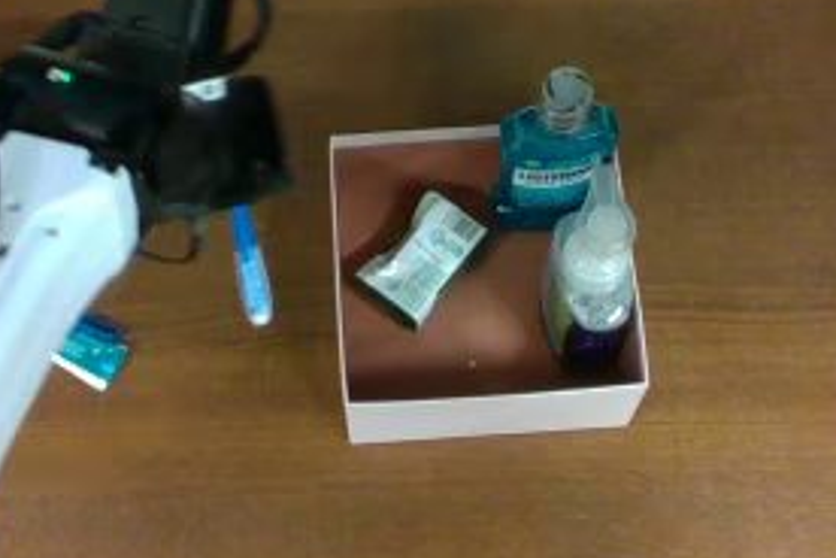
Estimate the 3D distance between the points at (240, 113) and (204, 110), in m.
0.047
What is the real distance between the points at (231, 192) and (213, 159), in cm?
5.2
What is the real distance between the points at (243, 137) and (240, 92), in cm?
2.4
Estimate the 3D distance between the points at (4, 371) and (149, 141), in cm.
11.8
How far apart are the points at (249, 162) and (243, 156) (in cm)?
0.5
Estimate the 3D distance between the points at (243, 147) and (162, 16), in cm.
13.4
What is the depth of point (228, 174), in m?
0.731
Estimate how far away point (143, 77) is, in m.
0.575
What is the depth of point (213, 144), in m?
0.688
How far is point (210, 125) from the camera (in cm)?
68.9
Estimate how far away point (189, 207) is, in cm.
74.4
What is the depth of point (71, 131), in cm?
54.9
